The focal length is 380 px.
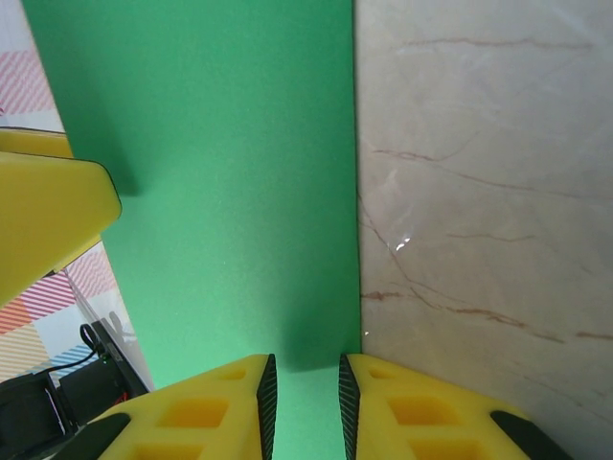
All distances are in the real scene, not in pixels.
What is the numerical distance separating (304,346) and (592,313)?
63mm

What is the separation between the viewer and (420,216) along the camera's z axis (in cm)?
6.5

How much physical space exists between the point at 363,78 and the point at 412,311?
44mm

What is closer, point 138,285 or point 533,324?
point 533,324

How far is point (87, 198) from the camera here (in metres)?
0.090

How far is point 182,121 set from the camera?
3.39 inches

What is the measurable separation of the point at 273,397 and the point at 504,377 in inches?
2.06

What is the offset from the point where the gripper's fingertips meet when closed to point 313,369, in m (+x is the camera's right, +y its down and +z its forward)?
(0.002, 0.001, 0.005)

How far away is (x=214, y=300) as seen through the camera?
0.103 m

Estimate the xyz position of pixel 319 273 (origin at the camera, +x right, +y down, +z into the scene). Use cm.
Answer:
(0.4, 1.0, 8.5)

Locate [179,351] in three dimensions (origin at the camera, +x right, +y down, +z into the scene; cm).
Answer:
(-3.9, 3.8, 12.0)

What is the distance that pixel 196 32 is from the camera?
0.076m

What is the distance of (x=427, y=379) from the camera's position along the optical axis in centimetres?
7.3

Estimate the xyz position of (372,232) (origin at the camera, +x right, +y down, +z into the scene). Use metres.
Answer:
(0.014, 0.000, 0.075)

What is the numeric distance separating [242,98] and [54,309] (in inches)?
30.52

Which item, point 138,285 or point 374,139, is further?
point 138,285

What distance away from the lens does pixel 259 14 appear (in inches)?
2.70

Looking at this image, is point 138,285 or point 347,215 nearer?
point 347,215

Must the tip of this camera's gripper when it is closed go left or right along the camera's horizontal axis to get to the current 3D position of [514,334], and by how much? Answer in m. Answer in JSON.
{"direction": "right", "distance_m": 0.032}

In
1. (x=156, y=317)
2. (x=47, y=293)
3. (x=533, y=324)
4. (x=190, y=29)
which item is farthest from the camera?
(x=47, y=293)

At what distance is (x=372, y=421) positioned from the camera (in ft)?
0.198

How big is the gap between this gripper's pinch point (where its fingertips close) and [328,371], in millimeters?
6

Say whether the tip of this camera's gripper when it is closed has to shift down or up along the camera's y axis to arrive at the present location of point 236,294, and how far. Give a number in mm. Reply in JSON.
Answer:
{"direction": "up", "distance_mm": 18}

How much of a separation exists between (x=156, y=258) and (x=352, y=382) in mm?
65

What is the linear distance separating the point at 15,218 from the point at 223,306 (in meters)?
0.051

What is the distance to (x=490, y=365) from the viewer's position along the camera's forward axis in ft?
0.210

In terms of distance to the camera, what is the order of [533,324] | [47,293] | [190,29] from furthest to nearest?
[47,293]
[190,29]
[533,324]
